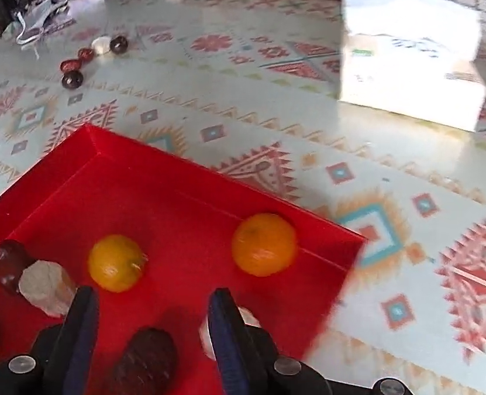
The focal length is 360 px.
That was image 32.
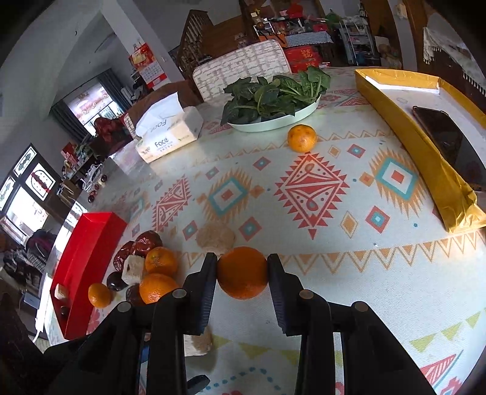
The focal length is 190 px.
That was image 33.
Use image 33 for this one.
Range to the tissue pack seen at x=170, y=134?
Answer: 0.326 m.
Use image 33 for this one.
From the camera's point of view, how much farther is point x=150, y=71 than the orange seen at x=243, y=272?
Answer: 1.724 m.
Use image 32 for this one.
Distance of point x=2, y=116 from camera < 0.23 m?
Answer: no
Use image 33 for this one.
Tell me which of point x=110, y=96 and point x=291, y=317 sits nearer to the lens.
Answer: Point x=291, y=317 is closer.
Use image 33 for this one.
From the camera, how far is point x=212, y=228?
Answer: Roughly 0.163 m from the viewpoint.
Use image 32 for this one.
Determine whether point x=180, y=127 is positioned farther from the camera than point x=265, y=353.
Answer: yes
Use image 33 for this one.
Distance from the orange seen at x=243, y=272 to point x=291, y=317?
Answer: Best guess: 0.043 m.
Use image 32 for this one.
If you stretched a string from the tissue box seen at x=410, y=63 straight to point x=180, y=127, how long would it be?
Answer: About 0.219 m apart.
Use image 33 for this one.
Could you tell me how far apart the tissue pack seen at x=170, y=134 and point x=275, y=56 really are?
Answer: About 0.604 m apart.
